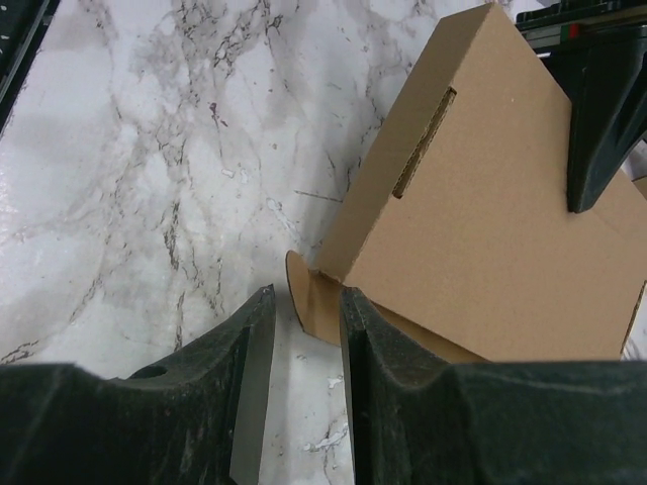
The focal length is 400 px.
Does the ray from the fingers go within 3 cm of the box near (455, 231)? Answer yes or no. Answer: no
Would a 1.6 cm advance of the TCP along its approach vector fall short of the box near (455, 231)? Answer yes or no. Answer: yes
